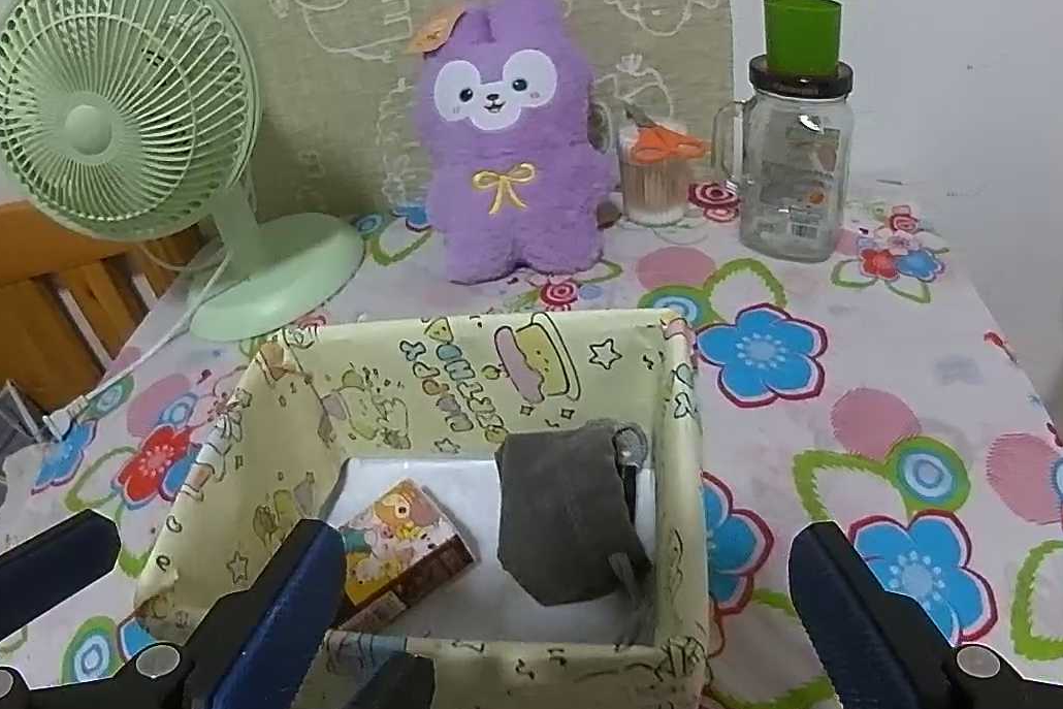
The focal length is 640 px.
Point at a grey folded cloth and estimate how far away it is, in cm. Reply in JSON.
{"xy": [566, 514], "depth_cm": 24.7}
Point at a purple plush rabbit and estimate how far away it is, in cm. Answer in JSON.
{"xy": [514, 142], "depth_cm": 42.3}
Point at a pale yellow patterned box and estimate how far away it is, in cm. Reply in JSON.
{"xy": [529, 684], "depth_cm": 15.9}
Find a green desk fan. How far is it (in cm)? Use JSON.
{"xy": [137, 137], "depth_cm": 30.9}
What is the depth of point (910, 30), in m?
0.438
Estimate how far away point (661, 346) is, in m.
0.269
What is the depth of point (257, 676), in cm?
7.4
